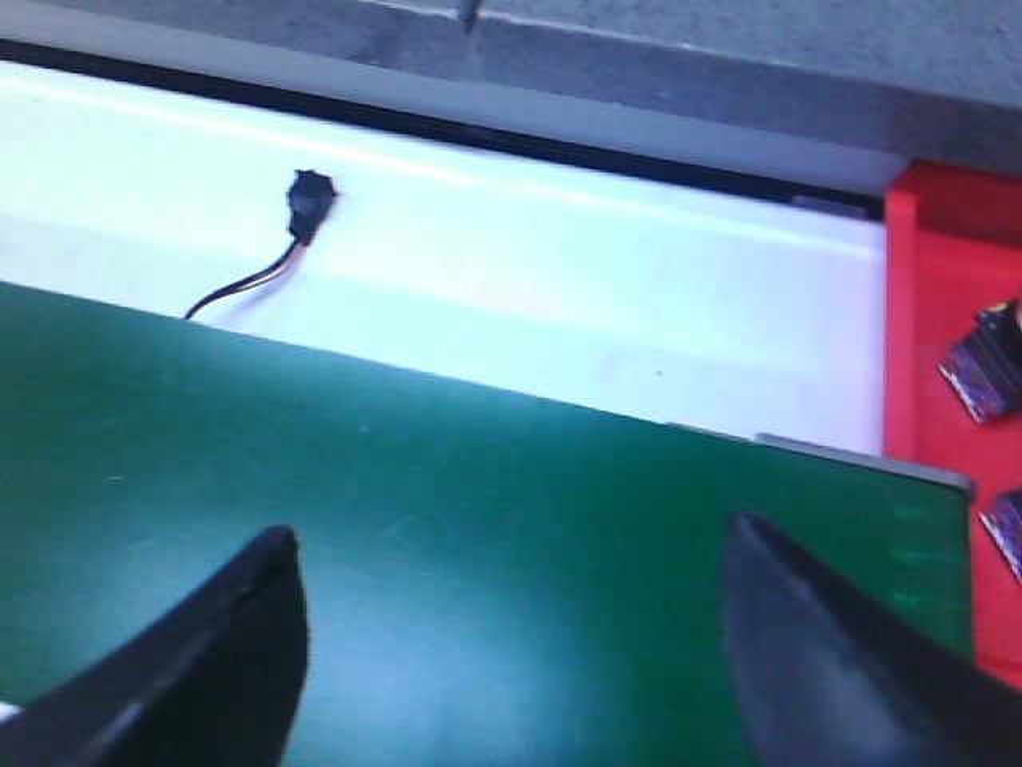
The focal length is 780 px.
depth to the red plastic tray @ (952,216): 38.9 centimetres
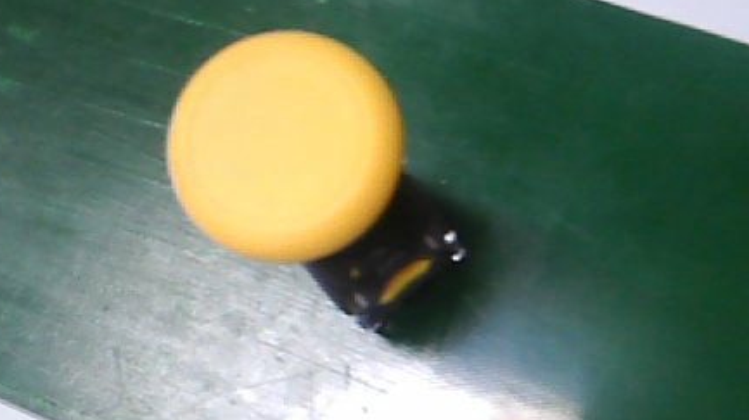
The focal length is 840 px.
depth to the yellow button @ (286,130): 12.6 centimetres
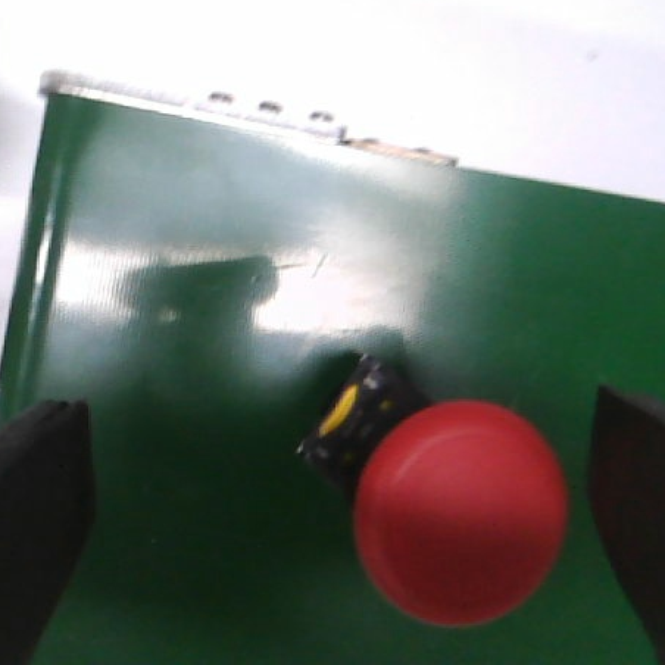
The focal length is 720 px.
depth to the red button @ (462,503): 13.2 centimetres
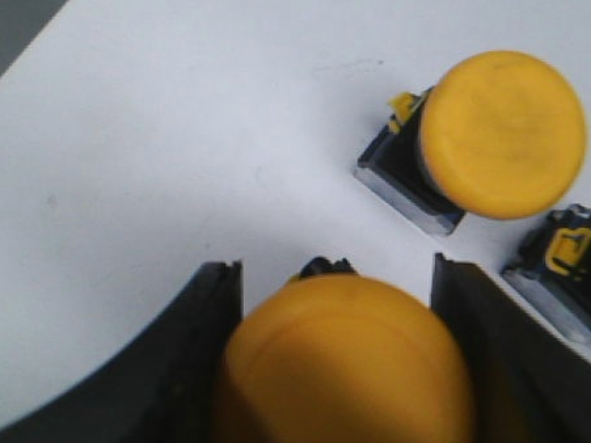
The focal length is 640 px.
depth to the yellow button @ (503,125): 14.1 centimetres
